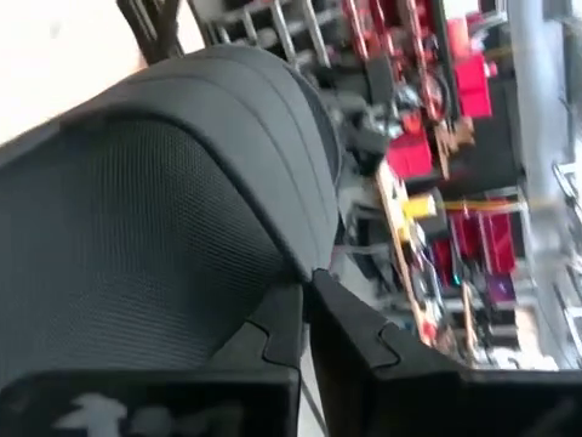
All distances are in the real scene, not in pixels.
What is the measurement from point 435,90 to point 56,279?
211.1 cm

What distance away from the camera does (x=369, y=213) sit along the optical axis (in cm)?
291.7

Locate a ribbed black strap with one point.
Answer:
(178, 182)

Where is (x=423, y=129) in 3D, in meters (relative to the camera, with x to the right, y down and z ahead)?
(0.710, -0.480, 2.170)

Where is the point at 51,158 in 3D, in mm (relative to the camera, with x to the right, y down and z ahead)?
(-64, -16, 100)

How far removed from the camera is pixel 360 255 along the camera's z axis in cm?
295.7

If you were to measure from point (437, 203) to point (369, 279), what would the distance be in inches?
34.85

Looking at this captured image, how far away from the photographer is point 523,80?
4176mm

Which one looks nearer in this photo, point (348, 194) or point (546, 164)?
point (348, 194)

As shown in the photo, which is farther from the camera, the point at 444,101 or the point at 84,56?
the point at 444,101

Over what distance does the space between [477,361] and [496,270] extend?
1.403 meters

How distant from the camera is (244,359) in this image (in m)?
0.060

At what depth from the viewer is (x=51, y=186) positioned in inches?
3.96

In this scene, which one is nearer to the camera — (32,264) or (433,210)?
(32,264)

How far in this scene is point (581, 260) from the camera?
4399 mm

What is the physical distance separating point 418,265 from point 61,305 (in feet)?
8.584

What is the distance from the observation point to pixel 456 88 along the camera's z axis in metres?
1.939

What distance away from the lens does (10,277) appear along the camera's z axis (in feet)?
0.319
